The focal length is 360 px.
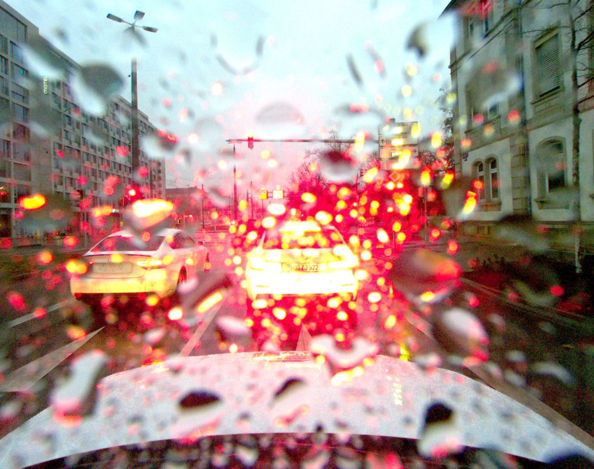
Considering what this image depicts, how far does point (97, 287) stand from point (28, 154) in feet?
213

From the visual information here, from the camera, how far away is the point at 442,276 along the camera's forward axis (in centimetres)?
922

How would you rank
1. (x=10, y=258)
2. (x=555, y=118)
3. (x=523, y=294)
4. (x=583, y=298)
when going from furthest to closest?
1. (x=10, y=258)
2. (x=555, y=118)
3. (x=523, y=294)
4. (x=583, y=298)

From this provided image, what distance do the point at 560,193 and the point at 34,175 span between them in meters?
68.5

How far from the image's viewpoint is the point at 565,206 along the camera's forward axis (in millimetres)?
12705

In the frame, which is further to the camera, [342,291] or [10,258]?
[10,258]

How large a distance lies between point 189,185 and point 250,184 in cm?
2214

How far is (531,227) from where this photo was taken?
14244mm

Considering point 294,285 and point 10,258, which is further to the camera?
point 10,258

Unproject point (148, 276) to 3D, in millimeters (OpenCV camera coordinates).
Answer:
(-2475, 676, 5783)

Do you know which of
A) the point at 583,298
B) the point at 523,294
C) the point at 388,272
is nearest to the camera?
the point at 388,272

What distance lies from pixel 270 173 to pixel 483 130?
2153 inches

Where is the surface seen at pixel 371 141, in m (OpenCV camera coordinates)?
(3.49, -4.42, 17.16)

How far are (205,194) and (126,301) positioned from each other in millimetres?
44512

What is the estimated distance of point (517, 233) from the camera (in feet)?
48.6

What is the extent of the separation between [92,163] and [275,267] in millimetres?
78343

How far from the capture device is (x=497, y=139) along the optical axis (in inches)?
623

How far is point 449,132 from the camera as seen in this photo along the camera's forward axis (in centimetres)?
1626

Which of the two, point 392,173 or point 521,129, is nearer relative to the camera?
point 521,129

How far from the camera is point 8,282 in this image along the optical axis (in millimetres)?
8858

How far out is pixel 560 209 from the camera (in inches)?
509

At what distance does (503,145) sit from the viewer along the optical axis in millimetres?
15477

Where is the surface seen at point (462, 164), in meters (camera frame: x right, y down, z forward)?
(8.46, -3.61, 18.89)
